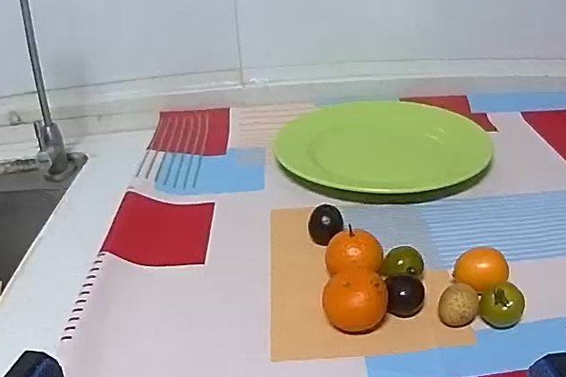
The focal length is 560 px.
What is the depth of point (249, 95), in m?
0.661
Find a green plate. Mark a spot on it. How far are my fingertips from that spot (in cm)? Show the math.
Where the fingertips would meet: at (294, 343), depth ≈ 13.1 cm
Green plate: at (374, 149), depth ≈ 56.4 cm
Ahead = object depth − fingertip depth = 56.4 − 13.1 = 43.3 cm
Right of the fingertips ≈ 8.1 cm
Down from the fingertips ≈ -8.4 cm
Straight-line distance = √(ahead² + right² + down²) = √(43.3² + 8.1² + (-8.4)²) = 44.8 cm
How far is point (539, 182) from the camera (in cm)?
49.7
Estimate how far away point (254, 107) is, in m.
0.661
